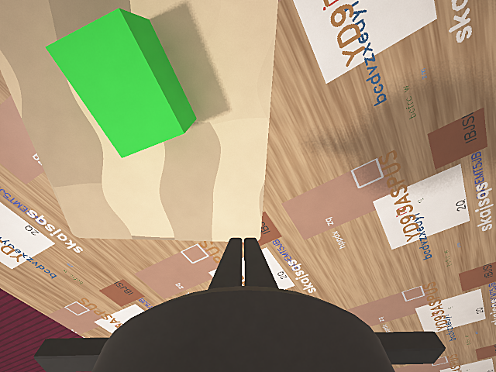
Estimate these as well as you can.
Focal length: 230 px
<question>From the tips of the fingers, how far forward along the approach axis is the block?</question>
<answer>6.7 centimeters</answer>
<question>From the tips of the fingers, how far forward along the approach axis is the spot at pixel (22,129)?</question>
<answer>11.4 centimeters</answer>
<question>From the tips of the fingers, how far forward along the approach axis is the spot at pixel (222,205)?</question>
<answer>10.9 centimeters</answer>
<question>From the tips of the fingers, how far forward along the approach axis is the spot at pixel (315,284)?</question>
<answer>10.5 centimeters</answer>
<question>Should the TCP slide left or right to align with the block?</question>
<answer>Left</answer>
